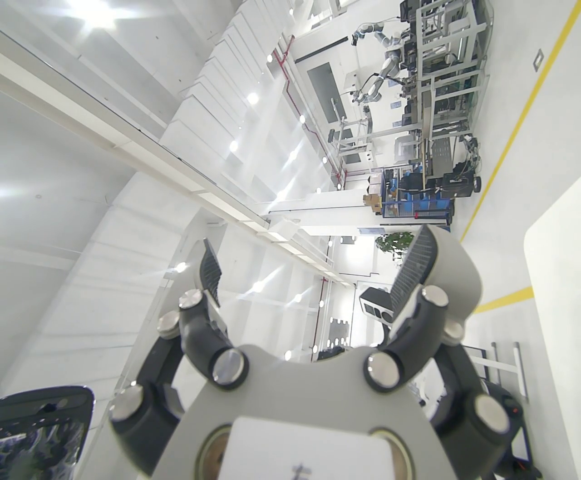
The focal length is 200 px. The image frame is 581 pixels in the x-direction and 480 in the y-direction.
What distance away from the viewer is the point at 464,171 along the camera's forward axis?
3175 mm

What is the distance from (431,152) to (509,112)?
1.442 m

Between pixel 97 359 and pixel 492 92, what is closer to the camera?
pixel 492 92

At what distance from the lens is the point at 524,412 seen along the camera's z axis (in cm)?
181.5

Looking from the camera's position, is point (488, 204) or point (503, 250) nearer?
point (503, 250)

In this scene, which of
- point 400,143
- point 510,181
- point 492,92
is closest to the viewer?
point 510,181

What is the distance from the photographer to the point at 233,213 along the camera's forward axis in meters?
5.196

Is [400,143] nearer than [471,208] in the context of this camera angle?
No

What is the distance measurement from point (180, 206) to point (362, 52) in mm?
5636

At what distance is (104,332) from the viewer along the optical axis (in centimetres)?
366.1

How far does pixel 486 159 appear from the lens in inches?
108.13

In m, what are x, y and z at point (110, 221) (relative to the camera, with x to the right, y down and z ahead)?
(-3.574, -0.050, 3.667)

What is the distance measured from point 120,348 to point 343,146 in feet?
20.341

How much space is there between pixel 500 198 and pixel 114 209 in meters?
5.936

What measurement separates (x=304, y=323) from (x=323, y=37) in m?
8.150

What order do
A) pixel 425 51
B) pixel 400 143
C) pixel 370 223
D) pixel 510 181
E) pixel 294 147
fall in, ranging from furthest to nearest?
1. pixel 294 147
2. pixel 370 223
3. pixel 400 143
4. pixel 425 51
5. pixel 510 181

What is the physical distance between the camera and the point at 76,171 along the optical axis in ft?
10.541

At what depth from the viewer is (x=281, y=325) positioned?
5926mm

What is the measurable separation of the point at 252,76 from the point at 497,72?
14.343ft

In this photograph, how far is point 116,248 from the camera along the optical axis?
3.765 metres

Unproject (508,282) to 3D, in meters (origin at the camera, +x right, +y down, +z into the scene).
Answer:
(2.166, 0.622, 2.183)

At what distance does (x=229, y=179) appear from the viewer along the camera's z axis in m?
4.841

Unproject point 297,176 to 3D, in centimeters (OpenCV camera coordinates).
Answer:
(-36.3, -159.0, 675.8)
